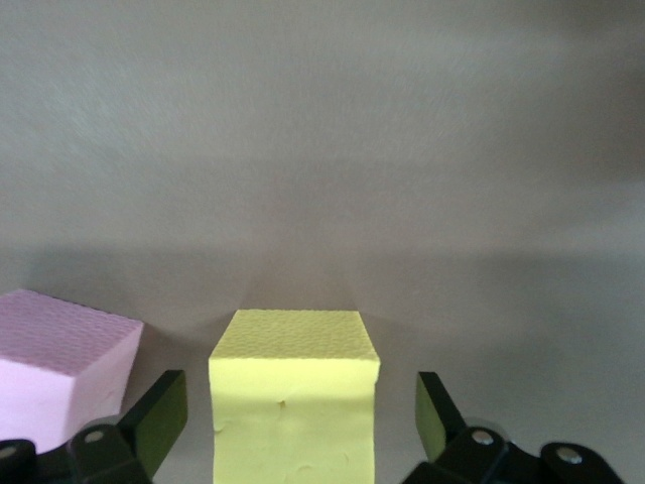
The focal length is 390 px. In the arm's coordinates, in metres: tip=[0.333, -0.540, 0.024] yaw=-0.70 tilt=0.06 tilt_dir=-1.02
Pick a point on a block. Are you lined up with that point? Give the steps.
Block: at (294, 373)
Going straight down, the gripper lands at: (301, 393)
Error right in the picture ≈ 0.000 m
Error up in the picture ≈ 0.022 m
Picture right, in the arm's axes = (cos(yaw), sin(yaw)) = (cos(-0.70), sin(-0.70)) = (0.765, -0.644)
Picture up, in the arm's axes = (-sin(yaw), cos(yaw)) = (0.644, 0.765)
Move = error right × picture right + error up × picture up = 0.000 × (0.765, -0.644) + 0.022 × (0.644, 0.765) = (0.014, 0.017) m
Goal = tip + move = (0.333, -0.540) + (0.014, 0.017) = (0.347, -0.523) m
Length of the move = √(0.014² + 0.017²) = 0.022 m
Lined up (within 0.02 m)? 0.022 ≥ 0.02, so no
